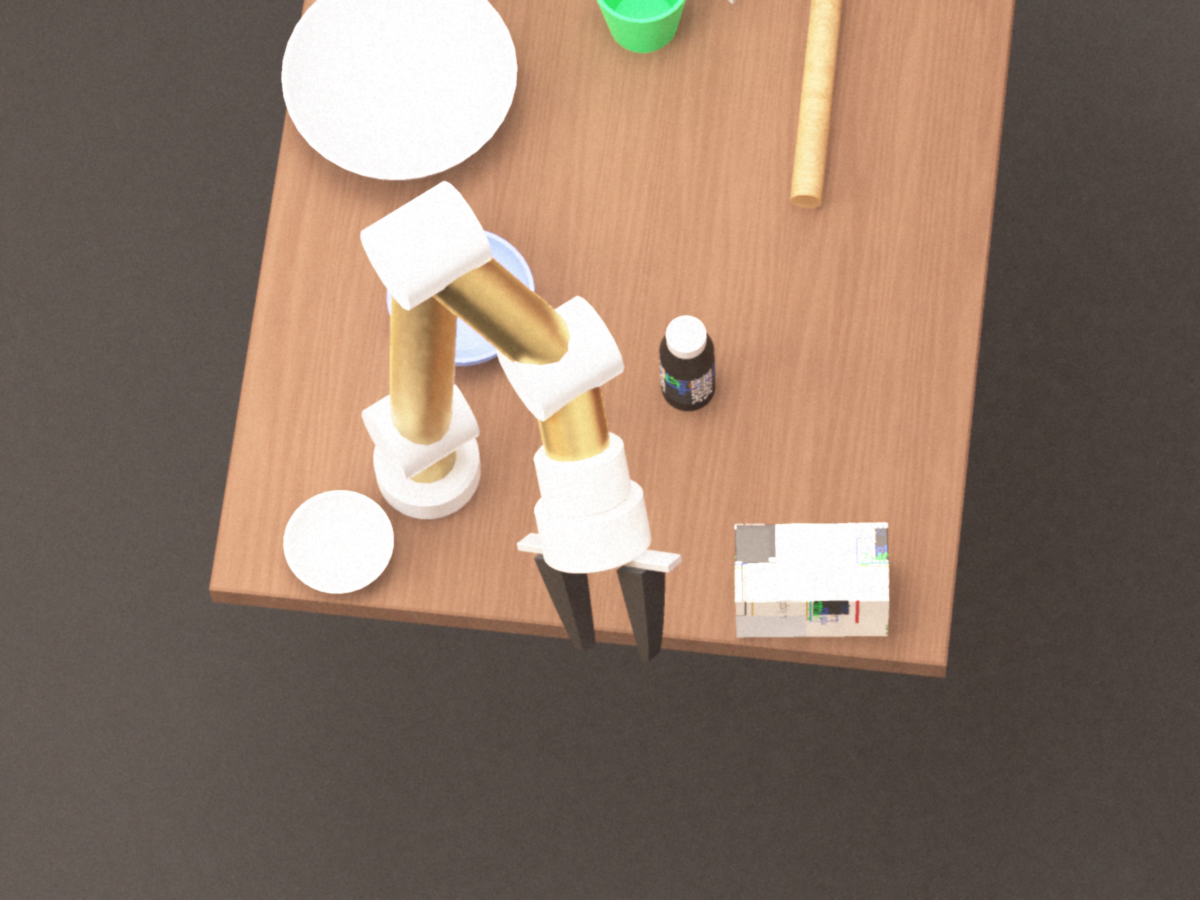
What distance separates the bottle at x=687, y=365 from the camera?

13.2 ft, roughly.

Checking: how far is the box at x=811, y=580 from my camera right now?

Somewhere near 13.0 ft.

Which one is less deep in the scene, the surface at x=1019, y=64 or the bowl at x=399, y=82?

The closer one is the bowl at x=399, y=82.

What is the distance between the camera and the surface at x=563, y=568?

Somewhere near 12.2 ft.

